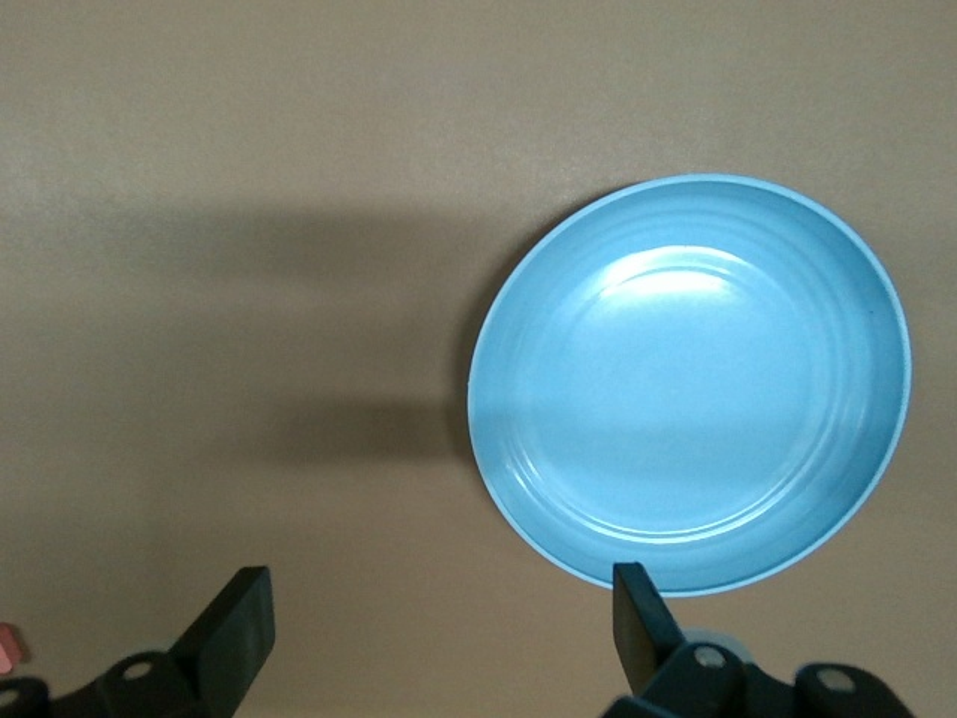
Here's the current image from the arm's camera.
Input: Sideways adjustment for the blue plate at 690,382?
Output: right 0.112m
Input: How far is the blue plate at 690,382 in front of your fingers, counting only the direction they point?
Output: approximately 0.117m
